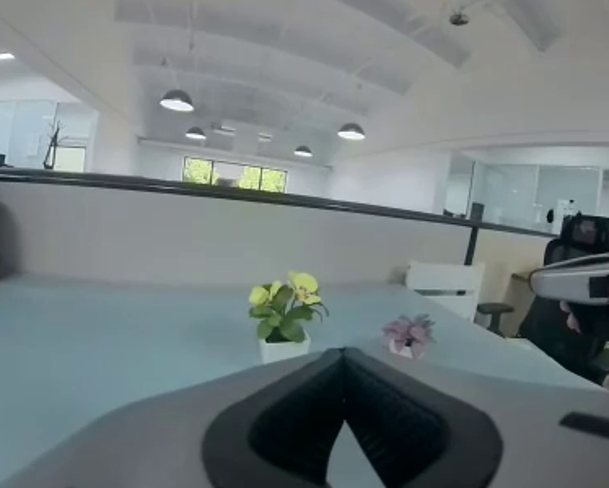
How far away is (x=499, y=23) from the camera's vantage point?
6.051 ft

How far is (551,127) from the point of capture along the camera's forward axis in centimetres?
189.5

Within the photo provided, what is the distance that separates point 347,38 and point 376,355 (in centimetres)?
442.7

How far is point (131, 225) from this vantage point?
55.3 cm

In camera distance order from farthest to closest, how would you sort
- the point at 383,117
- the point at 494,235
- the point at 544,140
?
the point at 383,117 → the point at 544,140 → the point at 494,235

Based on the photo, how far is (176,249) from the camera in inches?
23.84

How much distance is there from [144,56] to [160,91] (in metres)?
0.995

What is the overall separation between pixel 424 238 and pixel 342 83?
4578 millimetres

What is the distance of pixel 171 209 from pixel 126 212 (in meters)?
0.114

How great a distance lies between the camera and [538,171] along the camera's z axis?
316.2 centimetres

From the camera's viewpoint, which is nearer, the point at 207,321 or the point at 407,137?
the point at 207,321

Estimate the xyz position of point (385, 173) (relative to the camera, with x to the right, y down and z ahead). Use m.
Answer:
(1.671, -1.483, 4.791)

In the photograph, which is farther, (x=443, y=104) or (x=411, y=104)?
(x=411, y=104)

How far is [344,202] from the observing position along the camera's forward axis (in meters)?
0.768

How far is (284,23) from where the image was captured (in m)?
2.931

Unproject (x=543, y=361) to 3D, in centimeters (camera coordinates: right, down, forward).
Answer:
(50.4, 27.5, 36.2)

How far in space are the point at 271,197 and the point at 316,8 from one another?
3695 mm

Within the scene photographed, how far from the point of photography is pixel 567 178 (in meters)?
2.693

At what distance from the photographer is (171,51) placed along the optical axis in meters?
3.471

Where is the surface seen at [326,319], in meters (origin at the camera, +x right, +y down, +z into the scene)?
(0.047, 0.173, 0.547)

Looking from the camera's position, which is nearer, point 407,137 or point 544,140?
point 544,140

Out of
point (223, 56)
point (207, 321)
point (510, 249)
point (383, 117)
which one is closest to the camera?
point (207, 321)

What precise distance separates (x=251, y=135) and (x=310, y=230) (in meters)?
5.230
